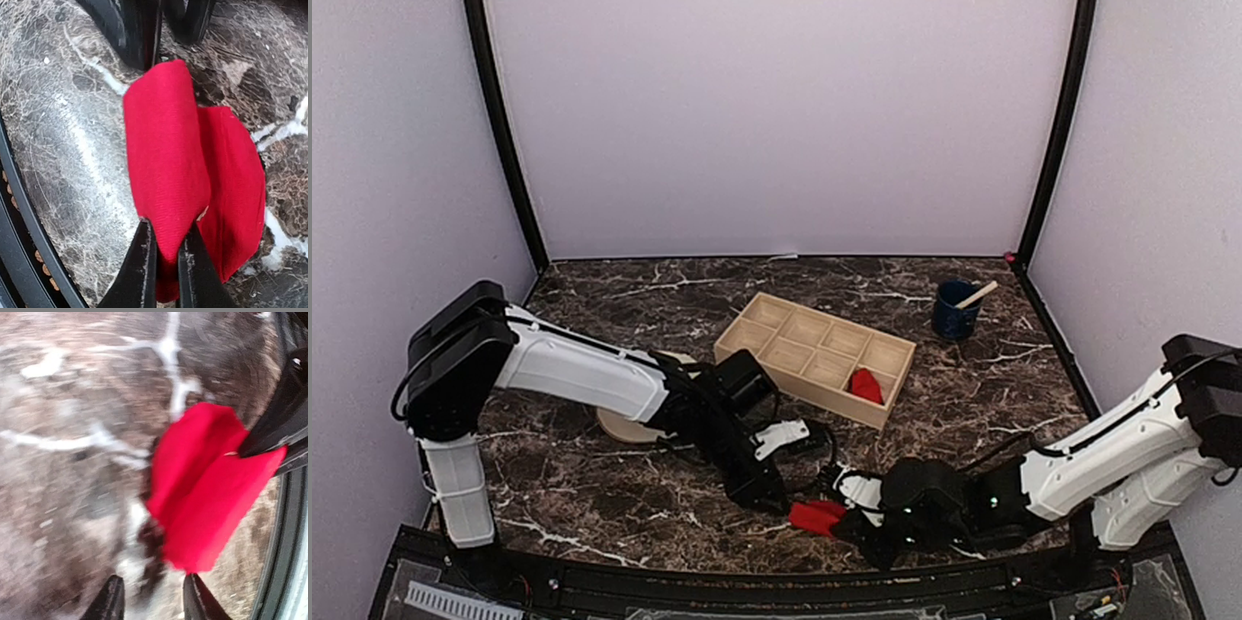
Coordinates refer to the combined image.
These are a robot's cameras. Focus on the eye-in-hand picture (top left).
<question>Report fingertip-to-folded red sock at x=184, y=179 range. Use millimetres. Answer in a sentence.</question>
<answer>Measured from the fingertips, the folded red sock at x=184, y=179 is 20 millimetres away.</answer>
